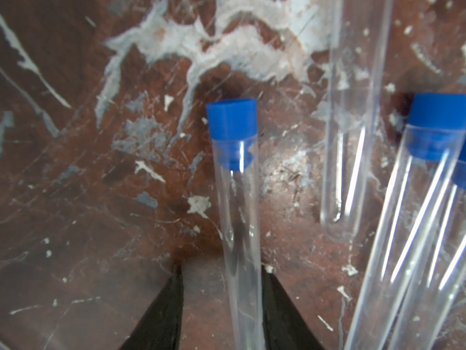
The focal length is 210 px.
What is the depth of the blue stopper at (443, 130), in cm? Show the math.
True size ≈ 1.9 cm
Opposite edges: (442, 155), (445, 93)
Size in pixels = √((445 − 442)² + (155 − 93)²) = 62 px
Depth = focal length × true size / size in pixels = 210 × 1.9 / 62 = 6.4 cm
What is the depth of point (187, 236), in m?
0.088
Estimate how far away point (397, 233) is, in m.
0.094
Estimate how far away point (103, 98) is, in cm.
6.8
